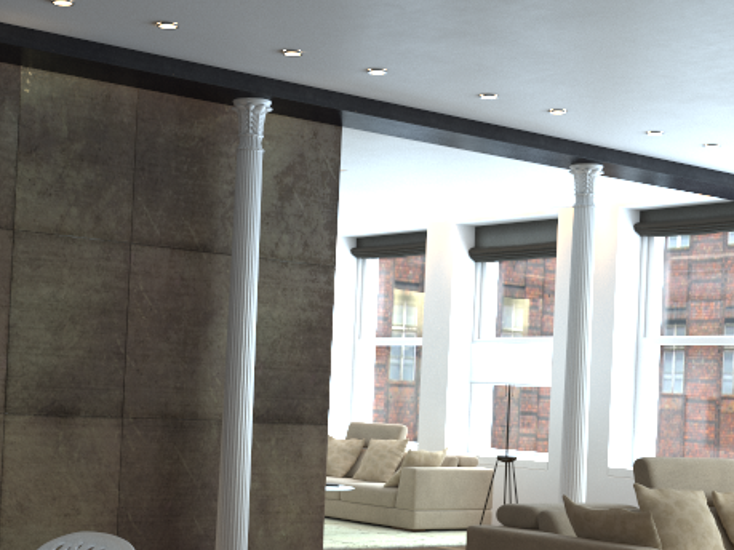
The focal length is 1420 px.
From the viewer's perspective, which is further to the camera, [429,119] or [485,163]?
[485,163]

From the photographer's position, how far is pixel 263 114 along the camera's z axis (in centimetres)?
839

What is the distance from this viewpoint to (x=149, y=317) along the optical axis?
8.15 m

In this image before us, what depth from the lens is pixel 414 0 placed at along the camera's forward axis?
21.8 feet

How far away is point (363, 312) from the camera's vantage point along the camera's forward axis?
52.8 feet

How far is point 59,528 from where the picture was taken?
770cm

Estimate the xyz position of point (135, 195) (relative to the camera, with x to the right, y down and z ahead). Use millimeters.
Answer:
(-1334, -458, 8120)

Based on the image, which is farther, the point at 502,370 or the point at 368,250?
the point at 368,250

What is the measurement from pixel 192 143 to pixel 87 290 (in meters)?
1.14

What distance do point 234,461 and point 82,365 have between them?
1.06 metres

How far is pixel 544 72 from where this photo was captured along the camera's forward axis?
8.00 meters

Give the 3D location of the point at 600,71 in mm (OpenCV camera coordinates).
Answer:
(1239, -1088, 7940)

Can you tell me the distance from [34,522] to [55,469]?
12.4 inches

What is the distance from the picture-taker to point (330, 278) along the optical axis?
29.7 ft

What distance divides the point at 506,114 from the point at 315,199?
130cm

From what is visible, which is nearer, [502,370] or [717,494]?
[717,494]

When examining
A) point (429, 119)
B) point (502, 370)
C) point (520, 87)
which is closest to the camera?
point (520, 87)

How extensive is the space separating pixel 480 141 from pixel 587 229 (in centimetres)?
122

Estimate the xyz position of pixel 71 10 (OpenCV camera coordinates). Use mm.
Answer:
(-1441, -1290, 6890)

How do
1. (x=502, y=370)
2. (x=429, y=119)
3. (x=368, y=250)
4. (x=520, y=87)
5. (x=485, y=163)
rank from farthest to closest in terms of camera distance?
1. (x=368, y=250)
2. (x=502, y=370)
3. (x=485, y=163)
4. (x=429, y=119)
5. (x=520, y=87)

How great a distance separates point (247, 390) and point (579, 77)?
2.55 meters

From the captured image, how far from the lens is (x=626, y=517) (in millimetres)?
6291

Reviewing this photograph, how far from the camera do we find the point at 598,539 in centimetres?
644
